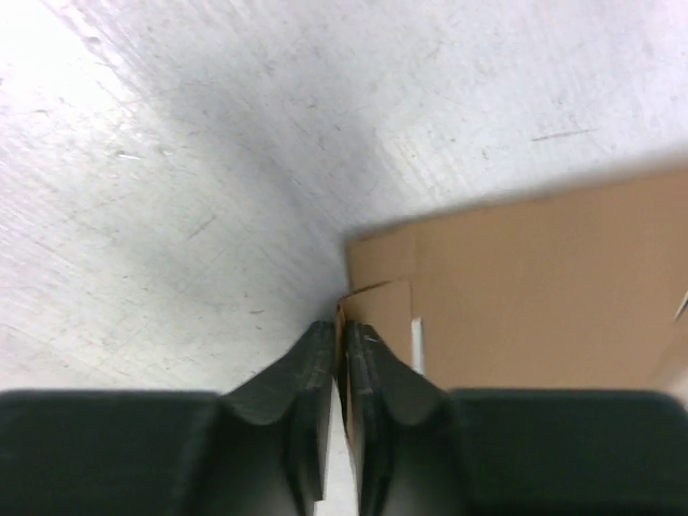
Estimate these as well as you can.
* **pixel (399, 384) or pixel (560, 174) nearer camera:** Pixel (399, 384).
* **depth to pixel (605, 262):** 0.161m.
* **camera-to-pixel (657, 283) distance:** 0.174m.
